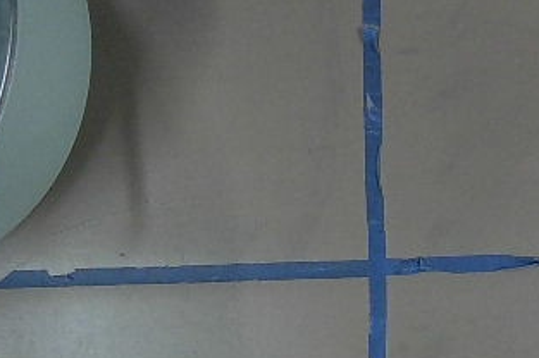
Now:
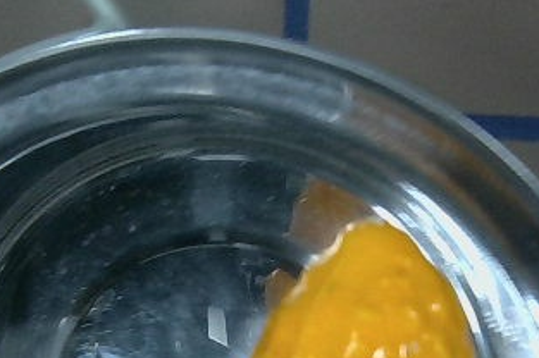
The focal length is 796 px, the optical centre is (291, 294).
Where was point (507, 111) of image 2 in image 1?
out of view
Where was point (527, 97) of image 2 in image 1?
out of view
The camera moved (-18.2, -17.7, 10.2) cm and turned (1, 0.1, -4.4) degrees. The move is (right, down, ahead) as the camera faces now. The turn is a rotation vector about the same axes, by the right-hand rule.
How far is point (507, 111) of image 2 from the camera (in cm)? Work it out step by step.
Same point in image 1: out of view, so can't triangulate
Depth ≈ 32.2 cm
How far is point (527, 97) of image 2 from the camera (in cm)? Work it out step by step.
Same point in image 1: out of view, so can't triangulate
Depth ≈ 32.2 cm
